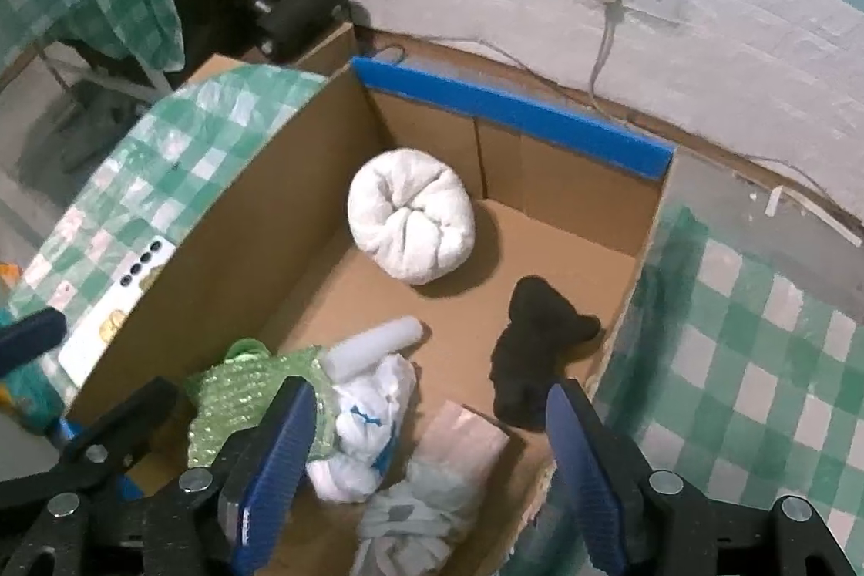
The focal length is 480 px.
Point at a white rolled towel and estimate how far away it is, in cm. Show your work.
Pixel: (412, 226)
Edges: (379, 154), (440, 276)
Size in pixels = sqrt((440 - 379)^2 + (276 - 154)^2) = 136 px
True size: about 8.7 cm
Distance = focal length * true size / size in pixels = 480 * 8.7 / 136 = 30.7 cm
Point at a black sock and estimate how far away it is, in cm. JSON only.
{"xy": [532, 353], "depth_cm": 25.7}
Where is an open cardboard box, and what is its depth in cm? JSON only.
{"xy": [613, 249], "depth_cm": 31.8}
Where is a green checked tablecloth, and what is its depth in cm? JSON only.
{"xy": [798, 426], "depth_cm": 24.1}
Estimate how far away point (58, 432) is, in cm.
29.9
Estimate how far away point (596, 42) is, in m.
0.76
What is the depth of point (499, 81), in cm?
94.6
